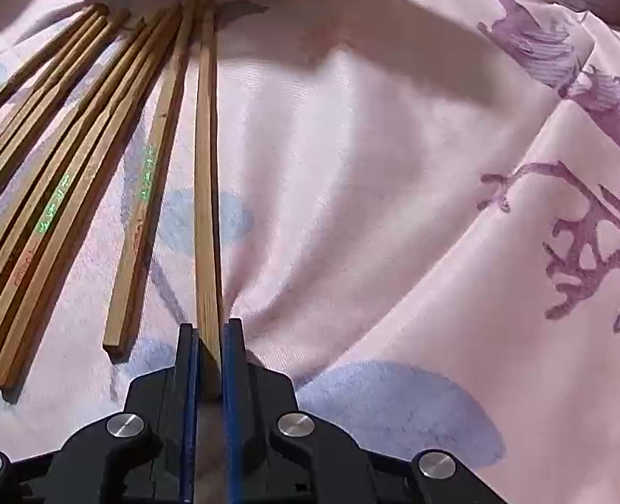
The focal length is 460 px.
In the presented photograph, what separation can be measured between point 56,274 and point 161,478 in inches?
3.84

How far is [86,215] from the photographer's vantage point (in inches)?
5.93

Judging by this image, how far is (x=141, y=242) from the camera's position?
144 mm

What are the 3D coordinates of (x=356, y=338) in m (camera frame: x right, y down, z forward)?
(0.014, 0.025, 0.132)

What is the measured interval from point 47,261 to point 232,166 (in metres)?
0.075

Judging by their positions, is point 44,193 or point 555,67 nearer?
point 44,193

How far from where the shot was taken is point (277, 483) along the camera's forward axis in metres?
0.069

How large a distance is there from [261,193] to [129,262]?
51 mm

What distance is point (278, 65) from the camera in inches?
7.65

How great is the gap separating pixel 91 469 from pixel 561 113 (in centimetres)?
22.5

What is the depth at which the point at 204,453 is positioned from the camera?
4.41 inches

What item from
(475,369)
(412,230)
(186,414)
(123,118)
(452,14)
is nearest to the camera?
(186,414)

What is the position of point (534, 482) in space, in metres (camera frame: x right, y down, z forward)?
(0.069, 0.066, 0.109)

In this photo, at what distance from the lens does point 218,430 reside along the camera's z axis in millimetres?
116

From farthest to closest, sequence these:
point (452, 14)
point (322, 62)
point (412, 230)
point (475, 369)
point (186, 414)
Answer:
point (452, 14) → point (322, 62) → point (412, 230) → point (475, 369) → point (186, 414)

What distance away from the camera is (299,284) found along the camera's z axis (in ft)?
0.459

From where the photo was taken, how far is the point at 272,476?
7.1 centimetres

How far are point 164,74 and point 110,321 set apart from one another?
0.123m

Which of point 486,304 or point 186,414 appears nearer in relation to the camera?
point 186,414

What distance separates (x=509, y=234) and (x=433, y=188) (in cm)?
3.3

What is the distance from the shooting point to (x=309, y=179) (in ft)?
0.527

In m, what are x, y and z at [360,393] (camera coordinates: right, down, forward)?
(0.015, 0.039, 0.123)

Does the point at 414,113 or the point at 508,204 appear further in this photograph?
the point at 414,113
